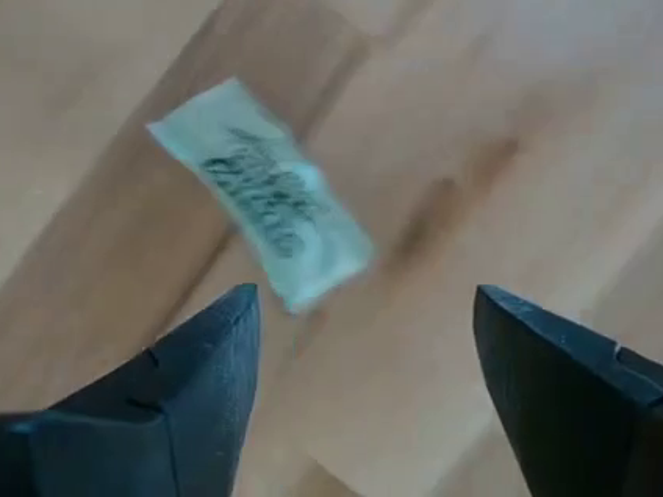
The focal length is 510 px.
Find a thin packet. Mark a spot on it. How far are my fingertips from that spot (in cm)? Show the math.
Where the fingertips would meet: pixel (373, 303), depth ≈ 10.9 cm
Thin packet: pixel (260, 193), depth ≈ 13.5 cm
Ahead = object depth - fingertip depth = 13.5 - 10.9 = 2.6 cm
Right of the fingertips ≈ -2.8 cm
Down from the fingertips ≈ -2.5 cm
Straight-line distance = √(ahead² + right² + down²) = √(2.6² + (-2.8)² + (-2.5)²) = 4.6 cm
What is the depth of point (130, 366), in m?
0.071
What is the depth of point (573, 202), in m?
0.140
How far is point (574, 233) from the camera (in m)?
0.141
